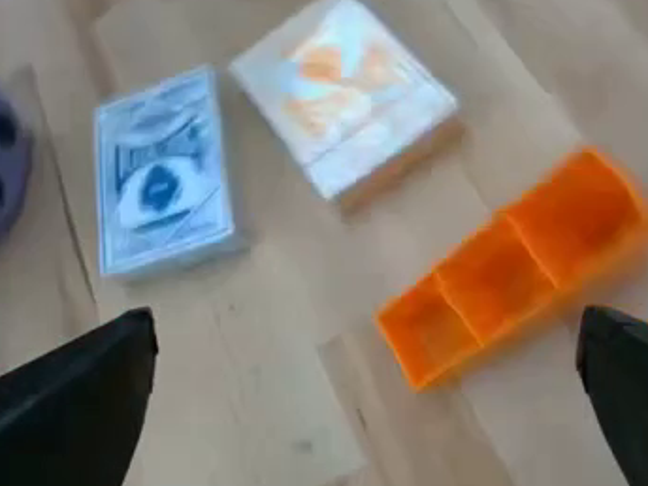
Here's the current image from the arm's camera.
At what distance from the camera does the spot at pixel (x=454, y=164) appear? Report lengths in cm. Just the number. 24.6
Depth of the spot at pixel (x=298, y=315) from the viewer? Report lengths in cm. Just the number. 24.6
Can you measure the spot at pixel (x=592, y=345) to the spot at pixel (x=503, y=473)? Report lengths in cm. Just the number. 11.9
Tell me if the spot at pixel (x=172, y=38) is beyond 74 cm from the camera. no
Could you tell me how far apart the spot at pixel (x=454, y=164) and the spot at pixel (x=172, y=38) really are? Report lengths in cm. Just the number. 17.0
